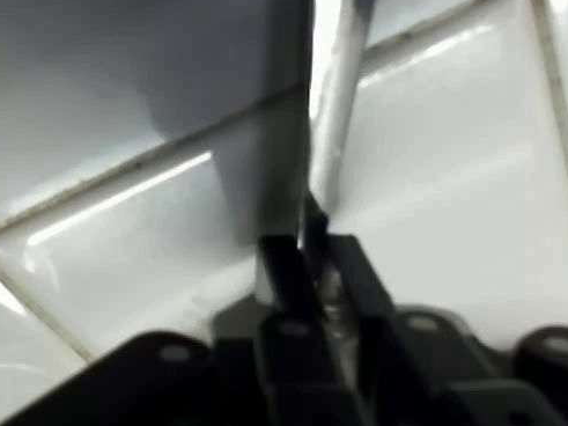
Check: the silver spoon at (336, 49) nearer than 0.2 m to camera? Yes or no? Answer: yes
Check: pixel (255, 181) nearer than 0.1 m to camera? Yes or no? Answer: no
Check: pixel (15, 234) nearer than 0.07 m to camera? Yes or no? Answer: no
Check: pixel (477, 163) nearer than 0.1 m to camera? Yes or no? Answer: no
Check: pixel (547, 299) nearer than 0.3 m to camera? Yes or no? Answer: yes
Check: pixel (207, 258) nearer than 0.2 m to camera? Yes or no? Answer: yes
